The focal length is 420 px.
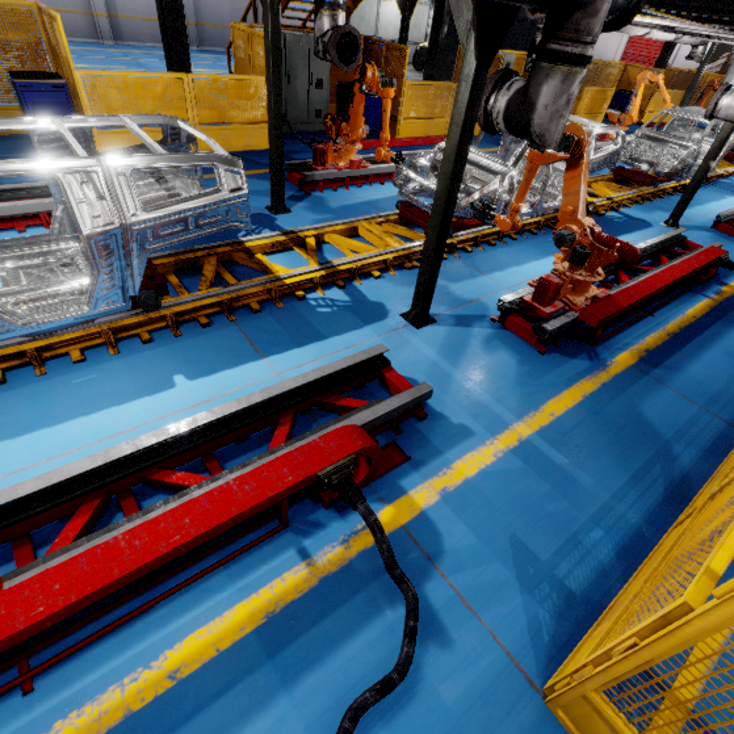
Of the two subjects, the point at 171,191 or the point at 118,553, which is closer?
the point at 118,553

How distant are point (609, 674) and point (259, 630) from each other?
2041 mm

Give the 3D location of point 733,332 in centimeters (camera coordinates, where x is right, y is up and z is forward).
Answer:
(564, 52, 634)

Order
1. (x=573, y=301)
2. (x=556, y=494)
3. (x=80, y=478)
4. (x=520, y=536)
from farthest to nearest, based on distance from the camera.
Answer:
(x=573, y=301)
(x=556, y=494)
(x=520, y=536)
(x=80, y=478)

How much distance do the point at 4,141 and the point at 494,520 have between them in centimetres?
1173

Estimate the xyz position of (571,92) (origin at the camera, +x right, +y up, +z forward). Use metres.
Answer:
(1.89, 2.53, 3.88)

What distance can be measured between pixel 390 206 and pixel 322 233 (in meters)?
2.42

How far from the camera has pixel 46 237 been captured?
505cm

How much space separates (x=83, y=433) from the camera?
3.73 m

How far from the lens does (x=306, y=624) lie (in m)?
2.78

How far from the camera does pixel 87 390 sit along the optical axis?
4.11m

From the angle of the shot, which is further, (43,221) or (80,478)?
(43,221)

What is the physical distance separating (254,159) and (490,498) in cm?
939

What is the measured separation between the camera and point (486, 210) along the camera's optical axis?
6.48 metres

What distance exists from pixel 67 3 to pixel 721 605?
27.5 metres

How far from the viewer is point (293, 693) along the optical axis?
2494 millimetres

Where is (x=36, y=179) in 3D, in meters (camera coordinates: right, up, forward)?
(-5.87, 3.33, 7.67)

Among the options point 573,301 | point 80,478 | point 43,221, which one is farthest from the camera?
point 43,221

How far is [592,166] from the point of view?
319 inches

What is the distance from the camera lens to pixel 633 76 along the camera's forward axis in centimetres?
2055

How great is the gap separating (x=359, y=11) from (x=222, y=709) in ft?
99.6

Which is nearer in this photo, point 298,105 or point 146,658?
point 146,658

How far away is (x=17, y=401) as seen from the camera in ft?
12.9
